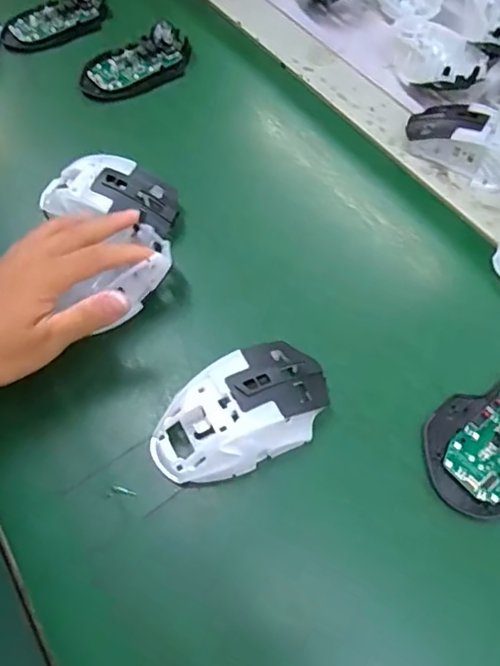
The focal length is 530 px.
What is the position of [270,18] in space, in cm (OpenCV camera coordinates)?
(2.2, -33.5, 56.8)

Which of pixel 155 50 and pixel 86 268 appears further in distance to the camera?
pixel 155 50

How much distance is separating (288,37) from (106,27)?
189 mm

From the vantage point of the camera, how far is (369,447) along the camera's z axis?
0.330 meters

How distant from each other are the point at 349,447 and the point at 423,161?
0.265m

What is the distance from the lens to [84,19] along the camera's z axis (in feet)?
1.836

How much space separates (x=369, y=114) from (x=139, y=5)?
0.946 ft

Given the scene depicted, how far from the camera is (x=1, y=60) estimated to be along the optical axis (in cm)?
53.0

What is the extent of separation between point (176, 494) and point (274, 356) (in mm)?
103

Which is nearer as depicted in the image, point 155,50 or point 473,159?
point 473,159

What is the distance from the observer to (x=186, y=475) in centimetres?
31.4

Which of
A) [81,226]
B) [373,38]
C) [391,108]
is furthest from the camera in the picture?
[373,38]

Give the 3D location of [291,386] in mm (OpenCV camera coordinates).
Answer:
(26, 33, 326)

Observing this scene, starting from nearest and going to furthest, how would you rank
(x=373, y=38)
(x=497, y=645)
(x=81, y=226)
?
(x=497, y=645) → (x=81, y=226) → (x=373, y=38)

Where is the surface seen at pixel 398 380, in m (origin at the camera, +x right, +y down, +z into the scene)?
(0.099, 0.032, 0.351)

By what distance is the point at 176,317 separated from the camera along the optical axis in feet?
1.275

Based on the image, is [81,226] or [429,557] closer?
[429,557]

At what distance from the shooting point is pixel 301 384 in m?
0.331

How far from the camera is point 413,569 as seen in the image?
30.9 centimetres

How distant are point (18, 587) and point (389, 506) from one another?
0.219m

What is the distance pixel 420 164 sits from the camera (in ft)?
1.489

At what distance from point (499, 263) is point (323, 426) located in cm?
18.3

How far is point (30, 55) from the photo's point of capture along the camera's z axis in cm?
53.6
